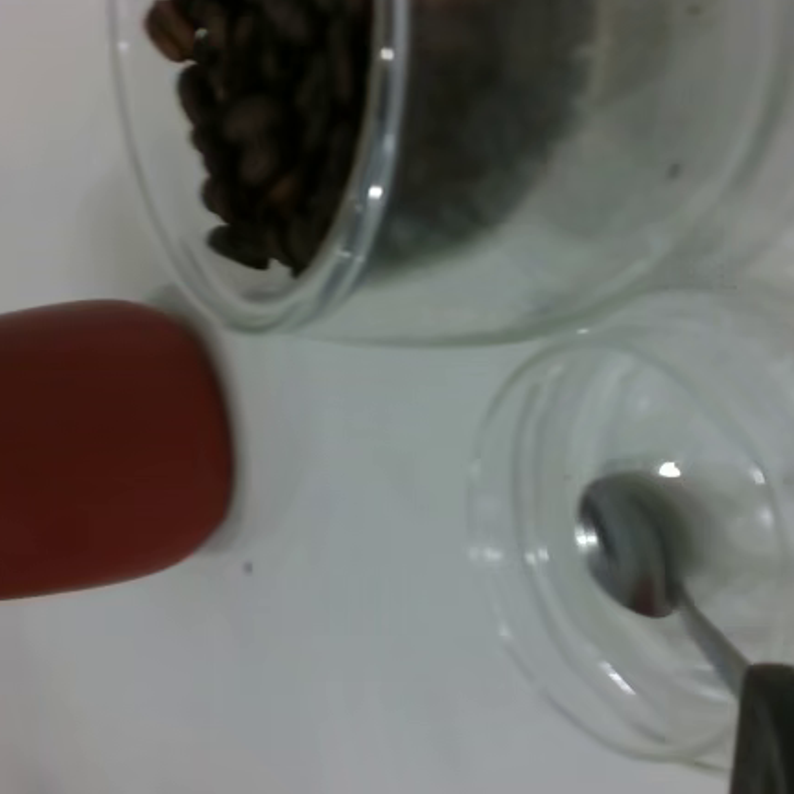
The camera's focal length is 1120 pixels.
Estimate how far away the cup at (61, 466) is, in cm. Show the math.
Actual span ≈ 8.7 cm
Edges: (36, 310), (82, 588)
Apparent span = √((82 − 36)² + (588 − 310)²) = 282 px
Distance = focal length × actual span ÷ apparent span = 1120 × 8.7 ÷ 282 = 34.6 cm
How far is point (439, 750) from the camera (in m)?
0.299
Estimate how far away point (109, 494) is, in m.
0.328
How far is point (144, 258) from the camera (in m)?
0.389
